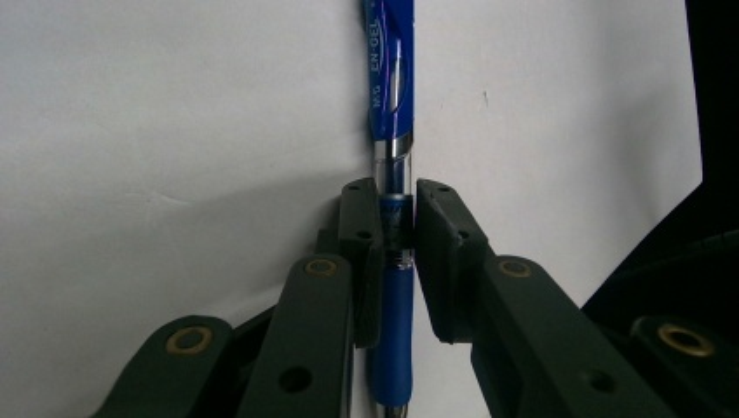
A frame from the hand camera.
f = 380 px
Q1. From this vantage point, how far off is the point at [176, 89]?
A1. 8.1 centimeters.

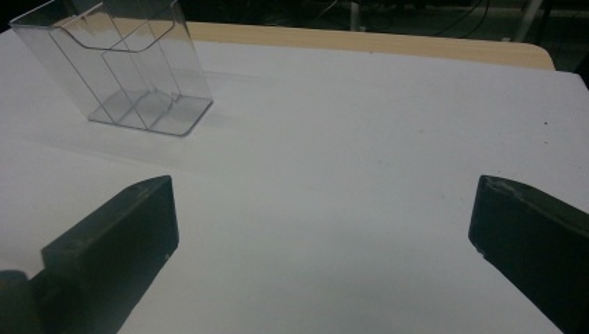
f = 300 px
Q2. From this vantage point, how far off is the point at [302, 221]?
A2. 21.0 centimeters.

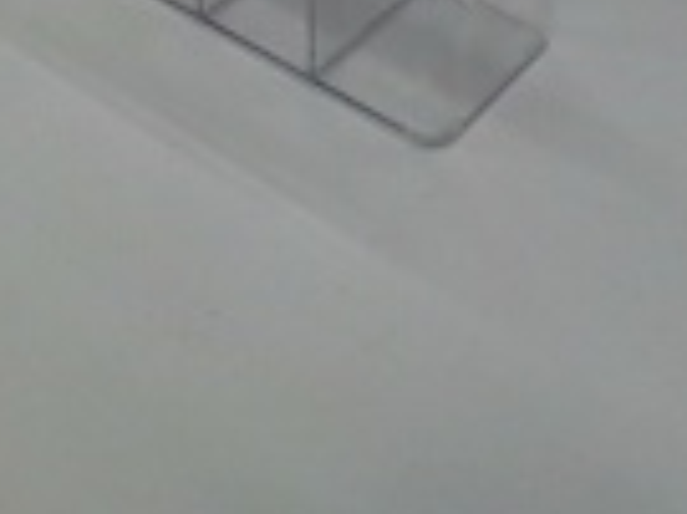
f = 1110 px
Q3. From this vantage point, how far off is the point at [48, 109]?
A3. 29.5 centimeters.

